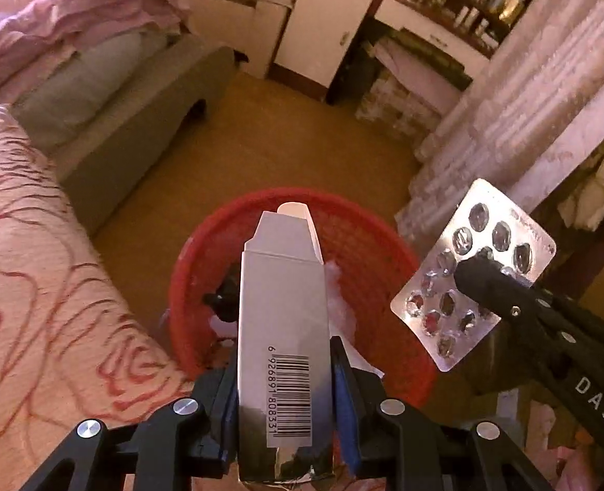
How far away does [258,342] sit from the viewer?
0.093 m

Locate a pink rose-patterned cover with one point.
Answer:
[1,288]

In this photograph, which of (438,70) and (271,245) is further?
(438,70)

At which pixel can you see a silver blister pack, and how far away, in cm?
[489,231], 13.9 cm

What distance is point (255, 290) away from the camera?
0.335ft

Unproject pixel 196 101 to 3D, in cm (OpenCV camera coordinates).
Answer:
(-33.8, -47.7, 93.7)

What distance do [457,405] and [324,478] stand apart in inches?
38.42

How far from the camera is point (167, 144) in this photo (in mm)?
885

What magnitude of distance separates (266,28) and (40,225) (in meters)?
1.379

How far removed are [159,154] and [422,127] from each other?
43.08 inches

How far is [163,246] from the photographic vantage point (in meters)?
0.789

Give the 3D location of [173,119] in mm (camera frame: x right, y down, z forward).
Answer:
(-372, -378, 836)

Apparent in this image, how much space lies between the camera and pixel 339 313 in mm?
302

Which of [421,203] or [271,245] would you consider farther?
[421,203]

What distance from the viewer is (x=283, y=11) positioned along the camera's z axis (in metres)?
1.067

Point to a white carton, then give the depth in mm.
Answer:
(282, 298), 103 mm

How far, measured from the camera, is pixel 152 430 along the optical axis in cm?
6.1

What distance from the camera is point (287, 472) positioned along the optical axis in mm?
76

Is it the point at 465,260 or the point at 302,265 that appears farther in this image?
the point at 465,260

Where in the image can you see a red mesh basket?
[204, 257]

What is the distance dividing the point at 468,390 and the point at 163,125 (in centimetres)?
123.4
